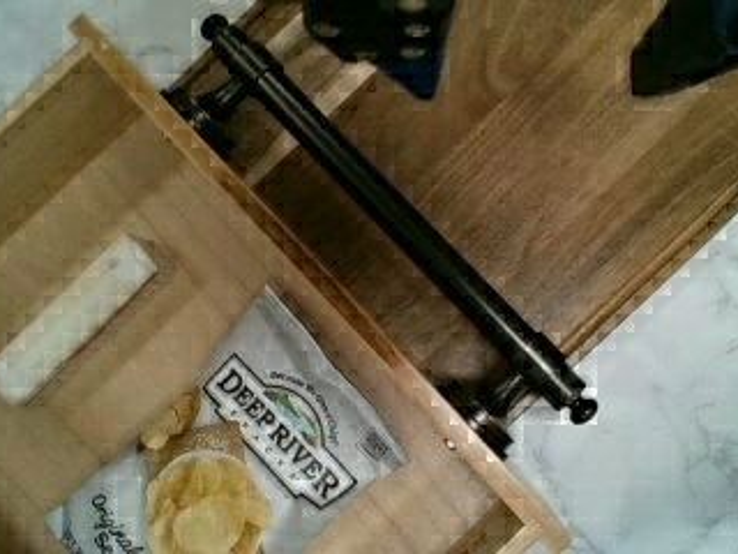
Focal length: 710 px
* **depth to the spot at pixel <418, 292> (mm):** 445
* **depth reading for the spot at pixel <224, 439> (mm):** 398
* **range to the spot at pixel <151, 372> (mm):** 443
* **the spot at pixel <660, 333> camera range (mm):** 438
* **the spot at pixel <494, 93> z-depth (mm):** 452
* **the spot at pixel <418, 292> / the spot at pixel <494, 93> distance (mm):** 136
